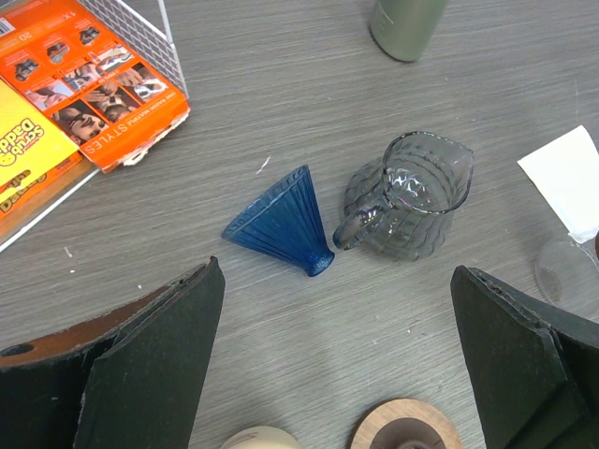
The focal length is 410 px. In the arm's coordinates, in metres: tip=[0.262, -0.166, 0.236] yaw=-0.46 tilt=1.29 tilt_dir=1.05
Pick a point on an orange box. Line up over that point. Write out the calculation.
Orange box: pixel (43, 42)
Spot straight below the gripper: (292, 348)
Gap right in the image ≈ -0.243 m
Gap up in the image ≈ 0.258 m
Image right, in the arm's axes = (cos(yaw), sin(yaw)) = (cos(-0.46), sin(-0.46)) = (0.896, -0.444)
Image up, in the arm's axes = (-sin(yaw), cos(yaw)) = (0.444, 0.896)
Move = gap right × image right + gap up × image up = -0.243 × (0.896, -0.444) + 0.258 × (0.444, 0.896) = (-0.103, 0.339) m
New position = tip + move = (0.262, -0.166) + (-0.103, 0.339) = (0.159, 0.173) m
Distance to move = √((-0.103)² + 0.339²) = 0.354 m
Lined up before the move (within 0.02 m)? 0.354 ≥ 0.02, so no
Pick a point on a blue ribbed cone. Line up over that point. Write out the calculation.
Blue ribbed cone: pixel (277, 226)
Spot straight below the gripper: (292, 348)
Gap right in the image ≈ -0.021 m
Gap up in the image ≈ 0.085 m
Image right, in the arm's axes = (cos(yaw), sin(yaw)) = (cos(-0.46), sin(-0.46)) = (0.896, -0.444)
Image up, in the arm's axes = (-sin(yaw), cos(yaw)) = (0.444, 0.896)
Move = gap right × image right + gap up × image up = -0.021 × (0.896, -0.444) + 0.085 × (0.444, 0.896) = (0.019, 0.085) m
New position = tip + move = (0.262, -0.166) + (0.019, 0.085) = (0.281, -0.081) m
Distance to move = √(0.019² + 0.085²) = 0.087 m
Lined up before the move (within 0.02 m)? 0.087 ≥ 0.02, so no
